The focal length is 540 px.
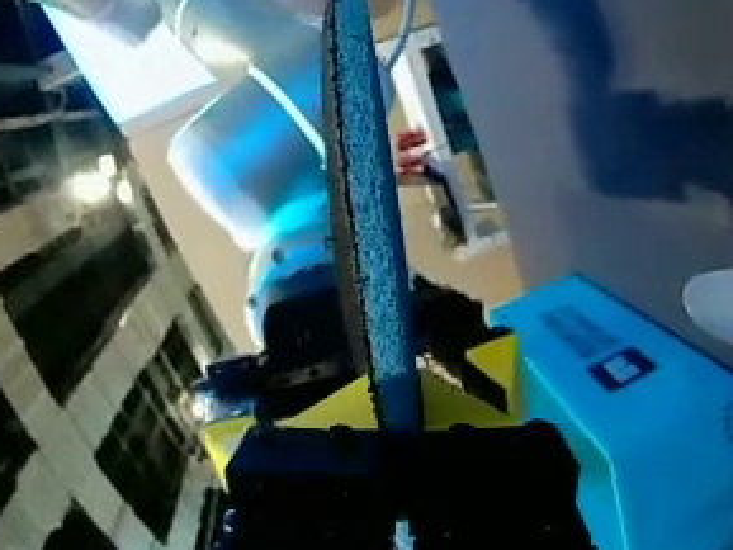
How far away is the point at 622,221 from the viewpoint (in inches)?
20.24

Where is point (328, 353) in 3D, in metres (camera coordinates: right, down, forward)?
(-0.017, 0.034, 0.232)

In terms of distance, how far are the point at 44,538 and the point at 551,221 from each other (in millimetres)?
4725

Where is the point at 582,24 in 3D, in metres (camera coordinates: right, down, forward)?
(0.198, -0.224, 0.422)

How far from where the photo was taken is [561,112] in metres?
0.55

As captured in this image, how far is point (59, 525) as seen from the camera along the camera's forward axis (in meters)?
3.77

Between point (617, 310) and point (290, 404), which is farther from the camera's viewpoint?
point (617, 310)

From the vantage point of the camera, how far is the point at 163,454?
5.72 m

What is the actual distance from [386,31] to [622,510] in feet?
6.60

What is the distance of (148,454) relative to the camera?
5.44m

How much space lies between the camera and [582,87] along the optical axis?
0.48m

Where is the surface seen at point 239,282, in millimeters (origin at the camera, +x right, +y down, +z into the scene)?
(-624, 50, 2608)

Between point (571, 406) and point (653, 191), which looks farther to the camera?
point (571, 406)

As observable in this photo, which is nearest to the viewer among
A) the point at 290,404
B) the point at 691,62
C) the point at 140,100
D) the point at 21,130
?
the point at 290,404

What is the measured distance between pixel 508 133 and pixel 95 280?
5677 mm

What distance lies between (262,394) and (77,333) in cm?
559.5

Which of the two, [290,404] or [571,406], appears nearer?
[290,404]

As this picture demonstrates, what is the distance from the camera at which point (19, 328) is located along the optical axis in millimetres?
4163

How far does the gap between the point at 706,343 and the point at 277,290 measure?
0.39 metres

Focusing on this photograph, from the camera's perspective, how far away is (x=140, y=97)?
6.223 ft

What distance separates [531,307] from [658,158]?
0.32 meters

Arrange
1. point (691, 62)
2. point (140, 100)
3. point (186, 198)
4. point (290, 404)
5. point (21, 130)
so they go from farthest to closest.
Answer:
point (21, 130)
point (186, 198)
point (140, 100)
point (691, 62)
point (290, 404)

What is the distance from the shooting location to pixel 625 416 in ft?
1.37
